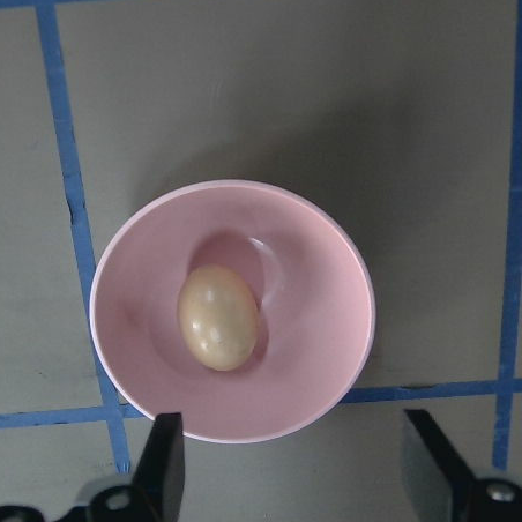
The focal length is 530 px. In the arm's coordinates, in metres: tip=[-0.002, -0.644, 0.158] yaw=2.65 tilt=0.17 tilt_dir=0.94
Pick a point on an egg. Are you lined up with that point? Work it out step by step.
Egg: pixel (217, 308)
Going straight down, the gripper lands at: (276, 280)
Gap right in the image: about -0.031 m
Gap up in the image: about -0.006 m
Image right, in the arm's axes = (cos(yaw), sin(yaw)) = (cos(2.65), sin(2.65)) = (-0.882, 0.472)
Image up, in the arm's axes = (-sin(yaw), cos(yaw)) = (-0.472, -0.882)
Move = gap right * image right + gap up * image up = -0.031 * (-0.882, 0.472) + (-0.006) * (-0.472, -0.882) = (0.030, -0.009) m
New position = tip + move = (-0.002, -0.644) + (0.030, -0.009) = (0.028, -0.653) m
Length of the move = sqrt(0.030^2 + (-0.009)^2) = 0.031 m
Lined up (within 0.02 m)? 0.031 >= 0.02, so no
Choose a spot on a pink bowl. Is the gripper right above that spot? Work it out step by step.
Pink bowl: pixel (305, 273)
Going straight down, the gripper lands at: (276, 280)
Gap right in the image: about 0.016 m
Gap up in the image: about 0.006 m
Image right, in the arm's axes = (cos(yaw), sin(yaw)) = (cos(2.65), sin(2.65)) = (-0.882, 0.472)
Image up, in the arm's axes = (-sin(yaw), cos(yaw)) = (-0.472, -0.882)
Move = gap right * image right + gap up * image up = 0.016 * (-0.882, 0.472) + 0.006 * (-0.472, -0.882) = (-0.017, 0.002) m
New position = tip + move = (-0.002, -0.644) + (-0.017, 0.002) = (-0.019, -0.642) m
Length of the move = sqrt((-0.017)^2 + 0.002^2) = 0.017 m
Lined up (within 0.02 m)? 0.017 < 0.02, so yes
